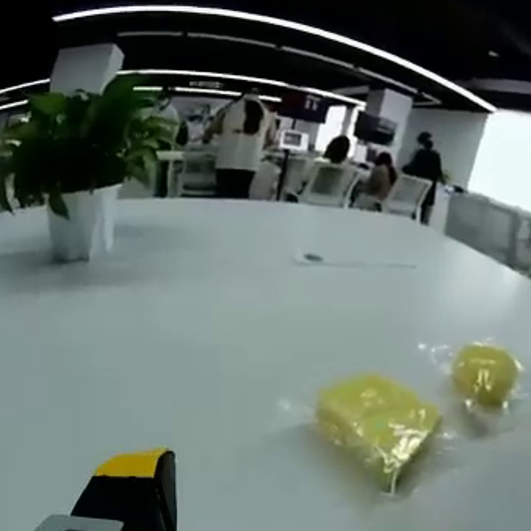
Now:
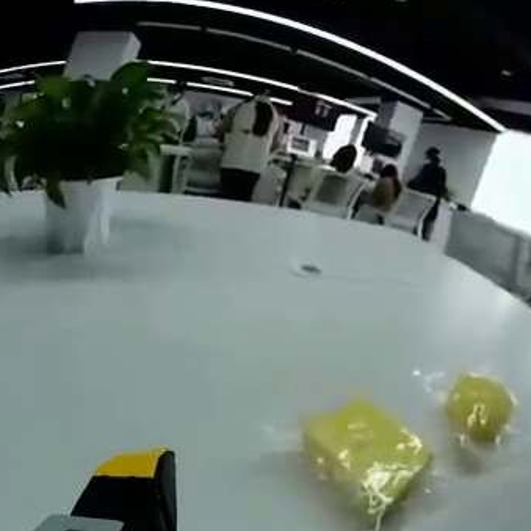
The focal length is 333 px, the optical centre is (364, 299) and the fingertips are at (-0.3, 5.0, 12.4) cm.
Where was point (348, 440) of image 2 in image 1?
[360, 408]
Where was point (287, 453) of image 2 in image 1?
[299, 425]
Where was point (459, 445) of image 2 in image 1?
[467, 410]
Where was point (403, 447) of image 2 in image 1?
[412, 414]
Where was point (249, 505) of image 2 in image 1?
[266, 476]
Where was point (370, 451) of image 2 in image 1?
[381, 417]
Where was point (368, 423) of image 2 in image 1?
[379, 391]
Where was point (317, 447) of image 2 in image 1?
[330, 416]
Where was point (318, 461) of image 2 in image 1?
[332, 428]
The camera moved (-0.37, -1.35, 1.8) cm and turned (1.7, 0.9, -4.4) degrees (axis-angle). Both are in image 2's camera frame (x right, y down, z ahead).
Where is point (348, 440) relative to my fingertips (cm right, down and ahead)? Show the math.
In image 1: (360, 408)
Lens distortion: too large to triangulate
Depth by eye ≈ 23.4 cm
Right of the camera ≈ -1.2 cm
Down from the camera ≈ 10.6 cm
From the fingertips = (right, down, depth) − fingertips = (-1.2, 10.6, 23.4) − (-0.3, 5.0, 12.4) = (-0.9, 5.6, 11.0) cm
Between the fingers? no
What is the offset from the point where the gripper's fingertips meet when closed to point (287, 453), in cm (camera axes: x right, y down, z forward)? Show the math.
In image 1: (299, 425)
Lens distortion: too large to triangulate
Depth by eye ≈ 24.9 cm
Right of the camera ≈ -6.4 cm
Down from the camera ≈ 12.7 cm
From the fingertips = (right, down, depth) − fingertips = (-6.4, 12.7, 24.9) − (-0.3, 5.0, 12.4) = (-6.1, 7.7, 12.5) cm
Between the fingers? no
